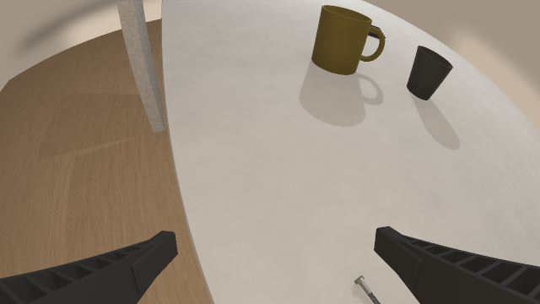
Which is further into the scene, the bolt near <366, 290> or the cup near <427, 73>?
cup
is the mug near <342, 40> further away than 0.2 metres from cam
yes
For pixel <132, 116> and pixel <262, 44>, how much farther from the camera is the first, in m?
1.180
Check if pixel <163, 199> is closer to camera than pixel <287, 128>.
no
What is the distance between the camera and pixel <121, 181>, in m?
1.180
